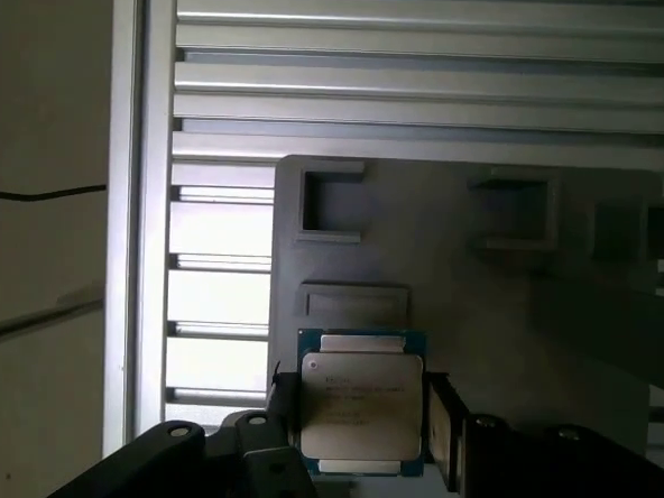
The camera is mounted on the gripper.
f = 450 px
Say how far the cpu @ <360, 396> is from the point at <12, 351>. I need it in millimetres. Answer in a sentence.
Taking depth into account, the cpu @ <360, 396> and the point at <12, 351> are 1253 mm apart.

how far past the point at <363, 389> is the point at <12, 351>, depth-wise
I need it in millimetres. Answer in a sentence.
Measured from the camera, the point at <12, 351> sits behind the point at <363, 389> by 934 mm.

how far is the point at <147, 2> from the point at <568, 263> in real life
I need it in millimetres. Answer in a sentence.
In the real scene, the point at <568, 263> and the point at <147, 2> are separated by 283 mm, point to point.

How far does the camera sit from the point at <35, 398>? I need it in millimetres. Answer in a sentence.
From the lens, the point at <35, 398> is about 1093 mm away.

